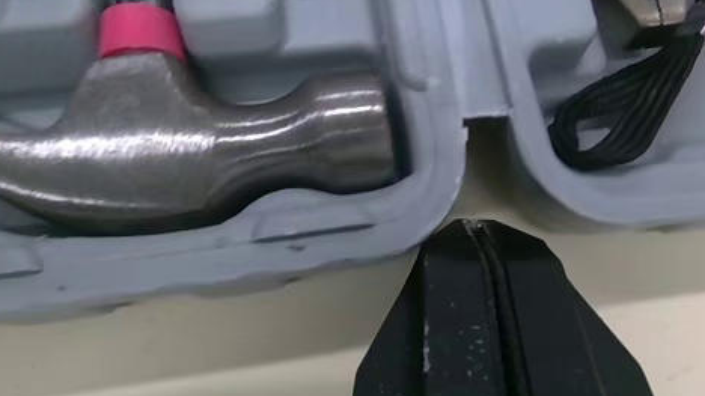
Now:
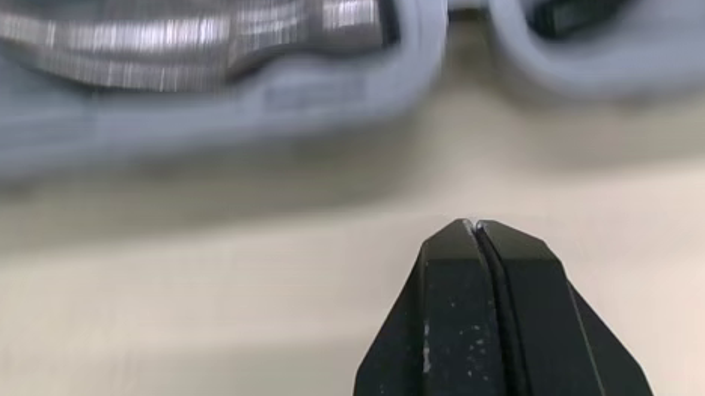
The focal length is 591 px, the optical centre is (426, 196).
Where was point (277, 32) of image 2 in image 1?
[270, 148]
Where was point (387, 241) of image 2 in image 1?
hidden
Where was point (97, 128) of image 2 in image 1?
[49, 267]
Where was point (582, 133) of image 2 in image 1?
[606, 257]
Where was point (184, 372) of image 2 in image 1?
out of view
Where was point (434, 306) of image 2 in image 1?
on the gripper
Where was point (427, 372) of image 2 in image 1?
on the gripper
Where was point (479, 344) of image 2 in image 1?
on the gripper
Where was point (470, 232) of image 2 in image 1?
on the gripper
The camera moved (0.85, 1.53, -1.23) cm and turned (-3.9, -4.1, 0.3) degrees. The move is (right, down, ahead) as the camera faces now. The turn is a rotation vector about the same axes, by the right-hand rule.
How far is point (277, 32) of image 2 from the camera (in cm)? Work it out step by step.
In image 1: (270, 148)
Lens distortion: small
With the camera's turn undone = (270, 148) rotated by (3.9, 4.1, -0.3) degrees = (313, 109)
Parallax in y = 109 − 32 = 77 px
Pixels from centre = 109 − 196 = -87 px
Depth = (focal length × move down − pixels from centre × move ahead) / parallax = (591 × 1.53 − (-87) × (-1.23)) / 77 = (904.23 − 107.01) / 77 = 797.22 / 77 = 10.4 cm
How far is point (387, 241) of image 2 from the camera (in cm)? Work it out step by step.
In image 1: hidden, so can't triangulate
Depth by eye ≈ 10.7 cm
